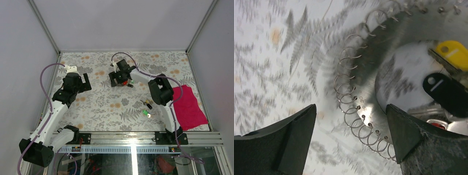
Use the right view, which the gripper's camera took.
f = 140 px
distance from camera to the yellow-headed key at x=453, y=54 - 4.7 in
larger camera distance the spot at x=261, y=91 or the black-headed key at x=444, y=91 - the spot at x=261, y=91
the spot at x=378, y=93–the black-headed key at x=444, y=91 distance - 2.4 in
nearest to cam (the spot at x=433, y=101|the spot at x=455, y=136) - the spot at x=455, y=136
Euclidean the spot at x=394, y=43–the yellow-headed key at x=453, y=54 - 1.9 in
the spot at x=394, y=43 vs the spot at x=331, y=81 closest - the spot at x=394, y=43
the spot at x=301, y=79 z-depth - 6.8 in
